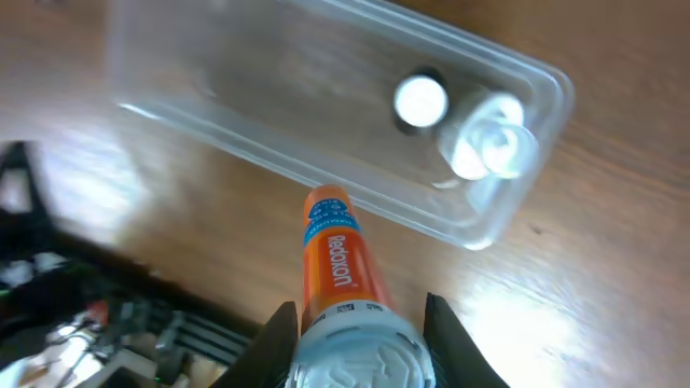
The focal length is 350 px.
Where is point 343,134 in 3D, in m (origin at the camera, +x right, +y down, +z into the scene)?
(0.002, -0.058, 0.347)

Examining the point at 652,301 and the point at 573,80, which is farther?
the point at 652,301

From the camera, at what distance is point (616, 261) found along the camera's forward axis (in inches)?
13.23

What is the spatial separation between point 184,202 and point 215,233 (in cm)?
4.9

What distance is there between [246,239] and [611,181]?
1.217 feet

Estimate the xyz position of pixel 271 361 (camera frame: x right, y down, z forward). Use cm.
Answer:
(-1.3, 3.1, 6.4)

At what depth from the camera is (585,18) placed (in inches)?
11.29

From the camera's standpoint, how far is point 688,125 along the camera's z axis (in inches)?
11.61

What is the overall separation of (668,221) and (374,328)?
1.245ft

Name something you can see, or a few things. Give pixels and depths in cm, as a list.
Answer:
- white cap [362, 354]: 7.6 cm
- white bottle [491, 146]: 20.8 cm

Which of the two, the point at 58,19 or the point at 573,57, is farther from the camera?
the point at 58,19

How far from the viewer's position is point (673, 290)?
334 millimetres

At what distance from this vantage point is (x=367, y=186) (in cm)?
35.8

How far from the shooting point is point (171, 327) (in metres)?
0.419

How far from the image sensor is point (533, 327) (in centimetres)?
37.0

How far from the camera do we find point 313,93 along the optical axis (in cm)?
34.1

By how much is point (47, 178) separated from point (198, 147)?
0.213 meters

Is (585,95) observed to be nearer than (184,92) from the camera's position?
Yes
